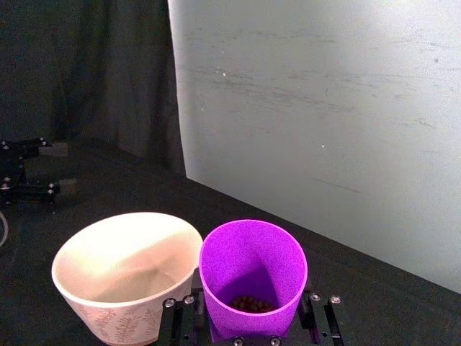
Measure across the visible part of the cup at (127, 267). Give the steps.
True size: about 12.8 cm
Edge pixels: (86, 324), (165, 215)
Size in the image = sqrt((165 - 86)^2 + (324 - 215)^2) = 135 px
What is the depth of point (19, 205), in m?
0.484
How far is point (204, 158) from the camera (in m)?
0.981
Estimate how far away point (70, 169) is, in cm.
61.9
